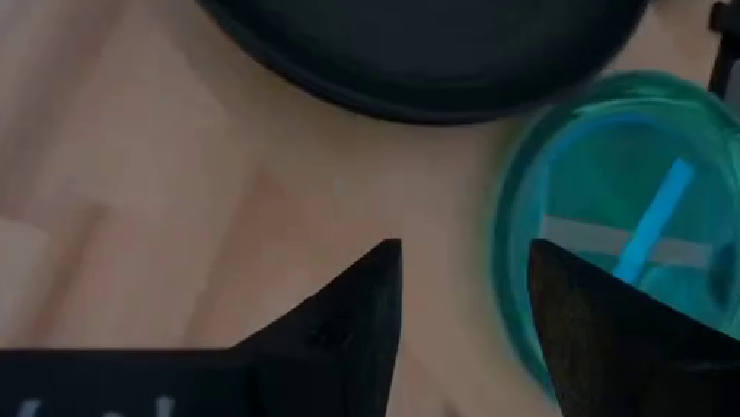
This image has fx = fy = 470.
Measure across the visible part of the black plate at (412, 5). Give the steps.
Physical size ~ 14.8 cm
Edges: (216, 21), (638, 21)
Size in the image = 638 - 216 = 422 px
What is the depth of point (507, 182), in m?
0.20
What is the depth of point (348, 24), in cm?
17.2
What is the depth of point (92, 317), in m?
0.29
